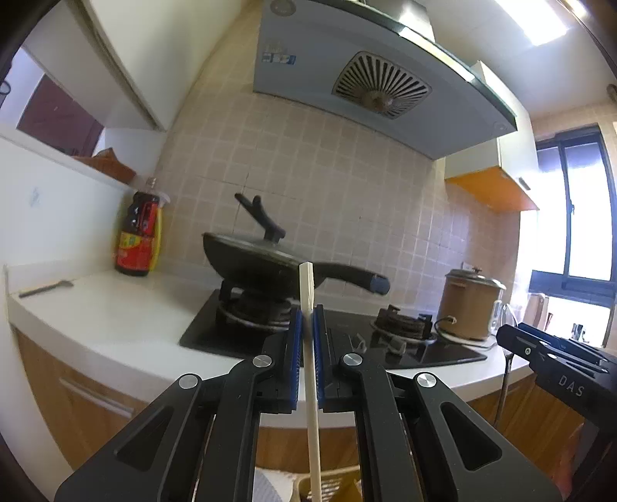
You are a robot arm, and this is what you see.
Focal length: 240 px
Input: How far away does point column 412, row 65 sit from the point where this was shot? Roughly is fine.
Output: 49 centimeters
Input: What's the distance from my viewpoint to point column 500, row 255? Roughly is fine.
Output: 107 centimeters
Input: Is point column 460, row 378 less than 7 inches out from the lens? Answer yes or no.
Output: no
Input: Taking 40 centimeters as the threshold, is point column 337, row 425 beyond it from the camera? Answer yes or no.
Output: no
